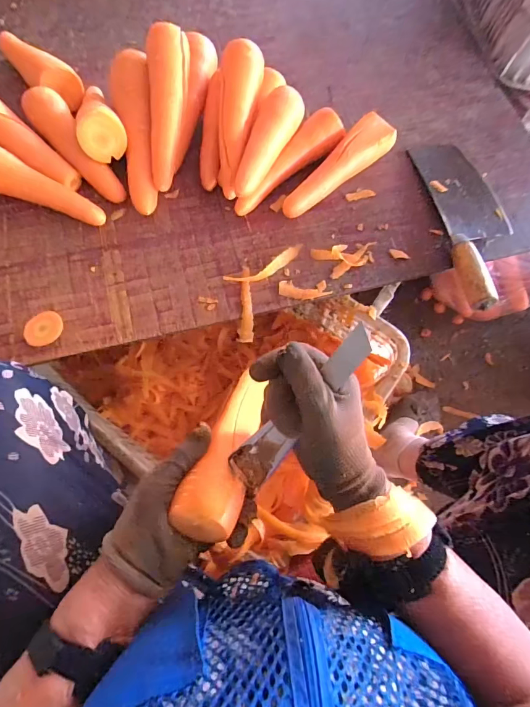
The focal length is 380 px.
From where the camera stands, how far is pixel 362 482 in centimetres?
29.8

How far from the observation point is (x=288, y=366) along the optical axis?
0.972 feet

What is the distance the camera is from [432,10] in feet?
2.176

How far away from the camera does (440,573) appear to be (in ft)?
0.974

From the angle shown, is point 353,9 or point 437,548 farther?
point 353,9

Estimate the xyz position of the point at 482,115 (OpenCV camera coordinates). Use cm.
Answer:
(32.7, -35.8, 57.9)

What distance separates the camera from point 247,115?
0.489 meters

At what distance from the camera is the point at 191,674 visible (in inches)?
9.80

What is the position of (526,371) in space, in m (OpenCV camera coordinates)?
(0.581, 0.039, 0.853)

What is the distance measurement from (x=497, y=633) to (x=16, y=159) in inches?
27.29

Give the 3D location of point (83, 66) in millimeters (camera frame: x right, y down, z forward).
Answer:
(-285, -451, 604)

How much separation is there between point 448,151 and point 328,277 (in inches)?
10.96

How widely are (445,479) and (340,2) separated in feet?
2.655

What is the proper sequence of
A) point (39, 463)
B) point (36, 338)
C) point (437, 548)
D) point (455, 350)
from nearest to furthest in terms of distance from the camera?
point (437, 548), point (39, 463), point (36, 338), point (455, 350)

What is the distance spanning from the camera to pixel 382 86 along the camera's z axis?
0.594 metres

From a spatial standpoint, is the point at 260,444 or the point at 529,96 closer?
the point at 260,444

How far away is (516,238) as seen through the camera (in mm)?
493

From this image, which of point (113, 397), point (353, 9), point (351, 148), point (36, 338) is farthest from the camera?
point (353, 9)

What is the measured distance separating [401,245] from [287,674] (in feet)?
1.498

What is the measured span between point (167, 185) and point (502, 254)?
1.427ft

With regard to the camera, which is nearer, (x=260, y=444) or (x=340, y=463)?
(x=340, y=463)

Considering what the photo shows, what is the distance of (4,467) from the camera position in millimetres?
318

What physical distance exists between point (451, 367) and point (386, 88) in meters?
0.545
